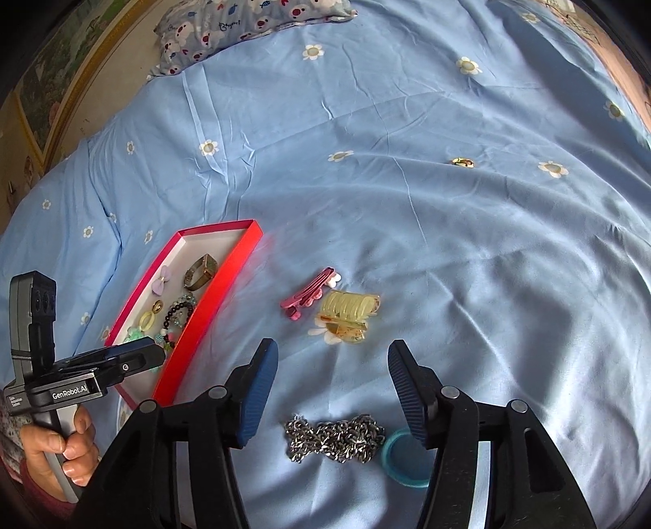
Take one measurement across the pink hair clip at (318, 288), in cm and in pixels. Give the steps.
Actual size ≈ 5.8 cm
Opposite edges: (286, 313), (338, 273)
Size in pixels = √((338 − 286)² + (313 − 273)²) = 66 px
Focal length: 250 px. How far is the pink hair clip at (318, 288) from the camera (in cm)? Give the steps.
Distance from the camera = focal length × actual size / size in pixels = 250 × 5.8 / 66 = 22.0 cm
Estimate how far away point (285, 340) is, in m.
0.201
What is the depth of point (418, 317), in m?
0.170
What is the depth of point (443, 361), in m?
0.139
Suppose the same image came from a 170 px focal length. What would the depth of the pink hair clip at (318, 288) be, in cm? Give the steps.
Distance from the camera = focal length × actual size / size in pixels = 170 × 5.8 / 66 = 14.9 cm
